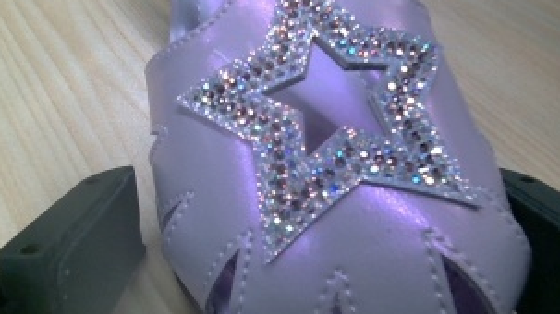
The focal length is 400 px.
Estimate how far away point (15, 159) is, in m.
0.114
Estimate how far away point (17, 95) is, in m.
0.125
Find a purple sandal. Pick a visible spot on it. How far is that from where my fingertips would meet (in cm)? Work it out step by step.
Where the fingertips would meet: at (299, 187), depth ≈ 11.2 cm
Purple sandal: at (348, 248), depth ≈ 5.5 cm
Forward = object depth − fingertip depth = 5.5 − 11.2 = -5.7 cm
Right of the fingertips ≈ 0.2 cm
Down from the fingertips ≈ 0.5 cm
Total distance = √(forward² + right² + down²) = √((-5.7)² + 0.2² + 0.5²) = 5.7 cm
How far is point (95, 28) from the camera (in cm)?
13.9
